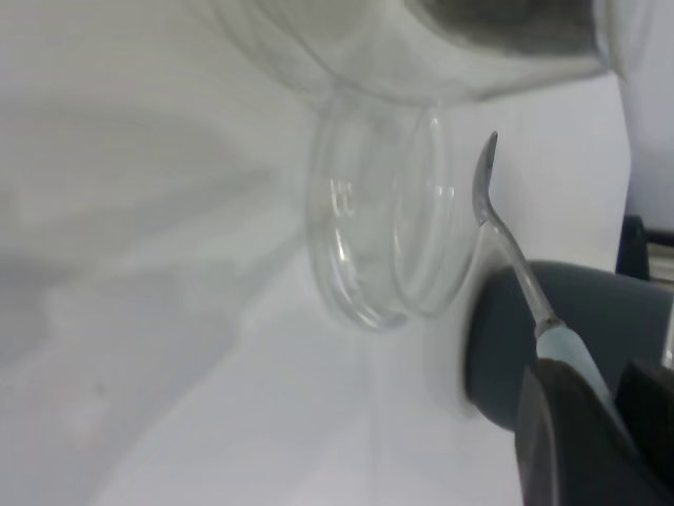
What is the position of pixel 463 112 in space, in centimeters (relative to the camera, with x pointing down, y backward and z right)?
(-6.6, -28.8, 5.3)

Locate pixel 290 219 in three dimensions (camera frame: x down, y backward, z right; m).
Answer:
(-0.012, -0.182, -0.015)

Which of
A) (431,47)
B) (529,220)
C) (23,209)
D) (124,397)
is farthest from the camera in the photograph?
(529,220)

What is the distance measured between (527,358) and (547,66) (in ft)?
0.656

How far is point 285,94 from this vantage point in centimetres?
17.2

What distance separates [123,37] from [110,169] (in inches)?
1.00

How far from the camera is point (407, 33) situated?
0.737ft

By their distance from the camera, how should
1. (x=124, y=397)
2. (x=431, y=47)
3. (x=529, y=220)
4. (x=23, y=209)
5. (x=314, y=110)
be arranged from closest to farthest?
(x=23, y=209) → (x=124, y=397) → (x=314, y=110) → (x=431, y=47) → (x=529, y=220)

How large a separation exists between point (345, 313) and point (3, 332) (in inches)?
4.78

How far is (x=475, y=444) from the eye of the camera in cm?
37.7

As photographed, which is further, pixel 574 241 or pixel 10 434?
pixel 574 241

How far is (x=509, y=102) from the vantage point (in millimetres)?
344

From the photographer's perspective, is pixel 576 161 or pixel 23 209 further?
pixel 576 161

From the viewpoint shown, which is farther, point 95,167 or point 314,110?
point 314,110

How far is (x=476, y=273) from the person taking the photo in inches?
13.12

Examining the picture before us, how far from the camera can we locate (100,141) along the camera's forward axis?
12.4cm

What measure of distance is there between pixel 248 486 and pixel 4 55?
0.130 metres

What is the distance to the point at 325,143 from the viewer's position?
0.192 meters

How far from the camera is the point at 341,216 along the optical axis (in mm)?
206

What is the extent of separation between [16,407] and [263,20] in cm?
10.3

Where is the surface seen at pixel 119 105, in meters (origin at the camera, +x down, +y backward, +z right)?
(-0.030, -0.127, -0.044)

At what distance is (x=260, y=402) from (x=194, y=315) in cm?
4.2

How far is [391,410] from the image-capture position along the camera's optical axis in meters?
0.266
